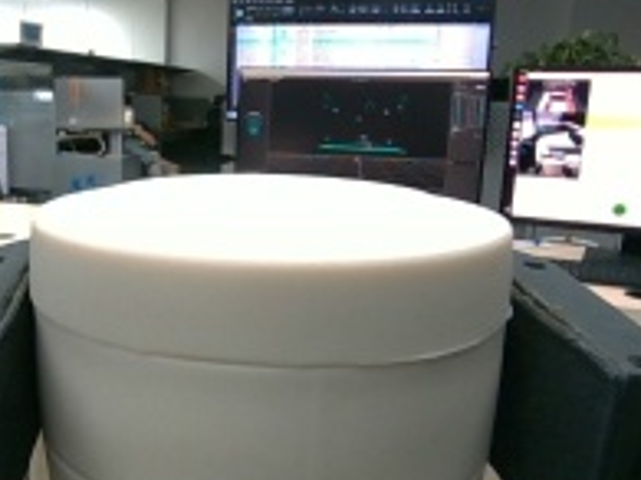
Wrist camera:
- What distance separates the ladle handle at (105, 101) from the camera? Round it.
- No ladle handle visible
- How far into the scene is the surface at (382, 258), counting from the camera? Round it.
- 7 cm
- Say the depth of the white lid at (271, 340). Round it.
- 7 cm
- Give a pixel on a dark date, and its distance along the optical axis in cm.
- Not visible
